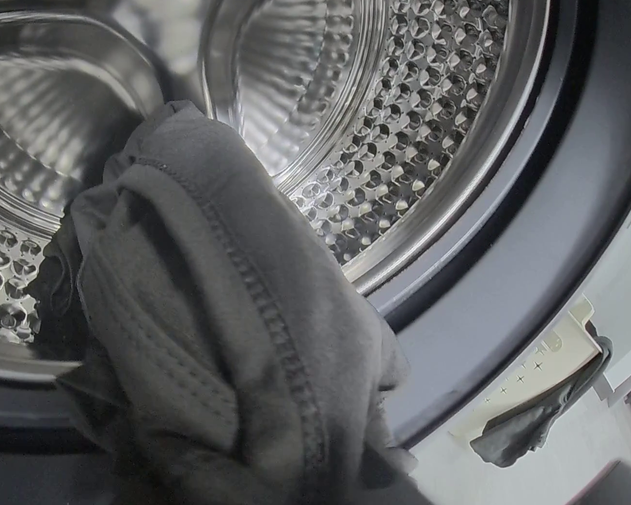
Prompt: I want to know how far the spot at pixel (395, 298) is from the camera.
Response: 13.5 centimetres.

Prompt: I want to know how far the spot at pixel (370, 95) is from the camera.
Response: 28.4 centimetres.

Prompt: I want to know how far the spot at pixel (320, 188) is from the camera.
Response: 31.9 centimetres.

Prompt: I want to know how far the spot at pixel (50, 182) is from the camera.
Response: 15.9 centimetres.

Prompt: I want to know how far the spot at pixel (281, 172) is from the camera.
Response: 33.1 centimetres.

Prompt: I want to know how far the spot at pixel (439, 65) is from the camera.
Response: 21.0 centimetres.

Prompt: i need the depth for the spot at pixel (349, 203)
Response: 28.8 centimetres.

